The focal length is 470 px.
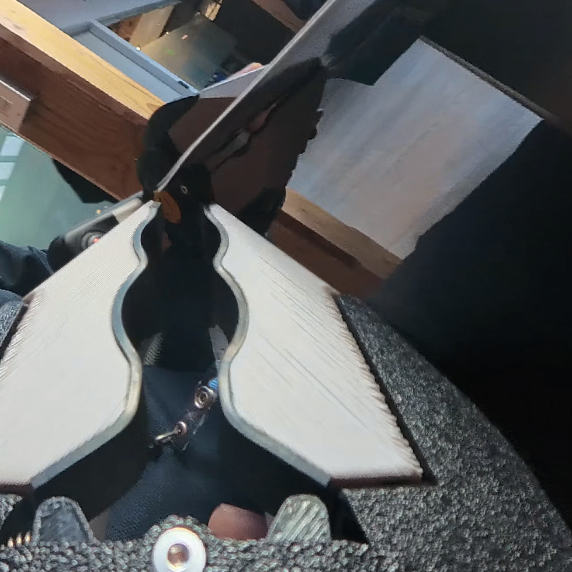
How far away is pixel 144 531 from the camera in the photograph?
0.623 ft

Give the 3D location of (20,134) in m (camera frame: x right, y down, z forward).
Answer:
(-0.536, -0.306, 0.836)

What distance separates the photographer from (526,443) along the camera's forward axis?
8.37 inches

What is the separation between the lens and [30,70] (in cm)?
77.1

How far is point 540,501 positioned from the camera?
7.2 centimetres

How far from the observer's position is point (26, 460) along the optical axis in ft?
0.198

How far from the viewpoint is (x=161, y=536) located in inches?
2.22

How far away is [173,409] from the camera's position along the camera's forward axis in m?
0.269

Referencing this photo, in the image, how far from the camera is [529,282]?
26.0cm

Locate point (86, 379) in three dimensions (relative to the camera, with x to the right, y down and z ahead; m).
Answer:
(-0.033, 0.015, 0.073)

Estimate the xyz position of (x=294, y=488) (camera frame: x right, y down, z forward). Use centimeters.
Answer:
(0.0, 2.8, 7.0)

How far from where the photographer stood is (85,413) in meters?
0.068
